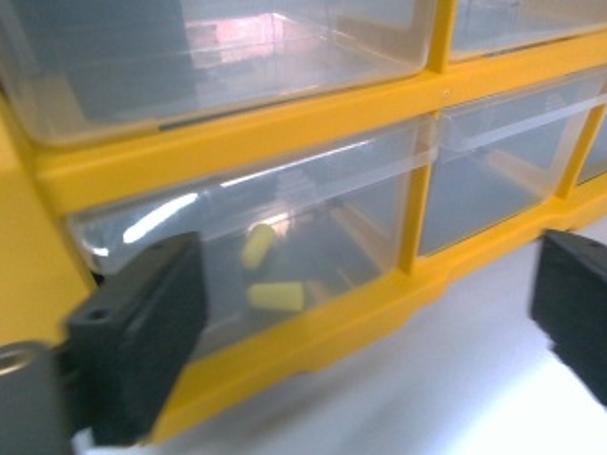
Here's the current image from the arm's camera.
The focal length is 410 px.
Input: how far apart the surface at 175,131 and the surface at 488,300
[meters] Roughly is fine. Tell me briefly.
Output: roughly 0.18 metres
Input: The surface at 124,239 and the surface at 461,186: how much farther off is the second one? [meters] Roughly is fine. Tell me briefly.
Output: 0.08 metres, approximately.
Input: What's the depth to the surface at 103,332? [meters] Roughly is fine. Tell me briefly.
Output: 0.06 metres.
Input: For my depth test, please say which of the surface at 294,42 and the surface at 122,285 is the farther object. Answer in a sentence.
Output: I think the surface at 294,42.
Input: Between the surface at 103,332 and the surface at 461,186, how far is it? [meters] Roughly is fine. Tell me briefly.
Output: approx 0.16 metres
